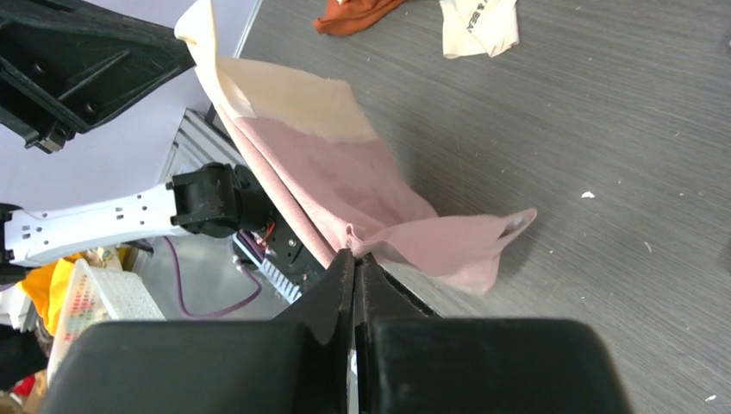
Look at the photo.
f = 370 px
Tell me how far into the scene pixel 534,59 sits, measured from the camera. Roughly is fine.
383 mm.
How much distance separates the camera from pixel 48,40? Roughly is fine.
193 mm.
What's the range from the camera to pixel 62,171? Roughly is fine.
637 mm.
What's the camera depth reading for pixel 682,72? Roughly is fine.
316 mm.
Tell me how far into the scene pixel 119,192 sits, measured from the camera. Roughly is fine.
728 mm.
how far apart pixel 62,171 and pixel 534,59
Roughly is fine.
745 mm.
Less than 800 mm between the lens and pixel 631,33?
Yes.
